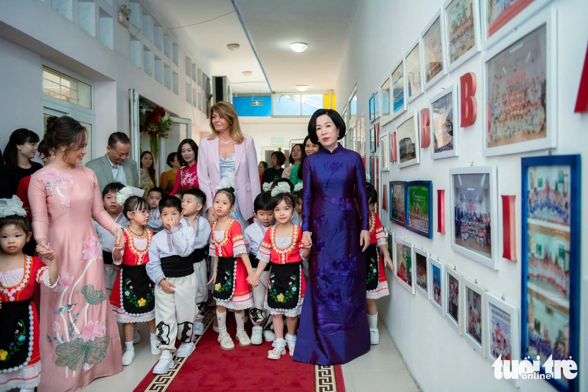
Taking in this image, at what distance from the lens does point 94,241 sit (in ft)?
8.57

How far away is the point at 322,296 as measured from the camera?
9.40ft

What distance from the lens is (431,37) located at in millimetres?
2132

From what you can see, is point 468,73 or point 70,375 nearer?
point 468,73

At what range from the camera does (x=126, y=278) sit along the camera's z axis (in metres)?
2.97

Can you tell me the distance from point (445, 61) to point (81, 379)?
259 cm

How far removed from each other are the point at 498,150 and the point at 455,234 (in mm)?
536

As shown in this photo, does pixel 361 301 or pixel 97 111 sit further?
pixel 97 111

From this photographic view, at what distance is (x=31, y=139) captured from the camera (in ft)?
10.4

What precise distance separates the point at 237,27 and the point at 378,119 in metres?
5.15

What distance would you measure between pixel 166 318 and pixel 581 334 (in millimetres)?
2425

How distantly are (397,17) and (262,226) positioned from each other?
1747mm

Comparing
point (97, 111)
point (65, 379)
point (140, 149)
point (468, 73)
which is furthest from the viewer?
point (140, 149)

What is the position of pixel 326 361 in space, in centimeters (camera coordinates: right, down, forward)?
(21, 107, 283)

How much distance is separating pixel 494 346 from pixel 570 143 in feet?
2.50

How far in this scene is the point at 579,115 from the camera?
1.03 meters

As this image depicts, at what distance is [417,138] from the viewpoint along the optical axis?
2452mm

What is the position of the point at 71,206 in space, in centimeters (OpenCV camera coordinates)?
(-125, 6, 247)

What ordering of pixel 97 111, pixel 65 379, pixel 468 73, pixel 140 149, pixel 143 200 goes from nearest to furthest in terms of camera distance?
pixel 468 73, pixel 65 379, pixel 143 200, pixel 97 111, pixel 140 149

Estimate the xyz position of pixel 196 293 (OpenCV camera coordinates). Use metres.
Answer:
(-0.67, 0.67, 3.02)

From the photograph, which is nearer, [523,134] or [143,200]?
[523,134]

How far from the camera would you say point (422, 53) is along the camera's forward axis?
2298mm

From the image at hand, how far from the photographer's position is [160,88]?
22.4 ft
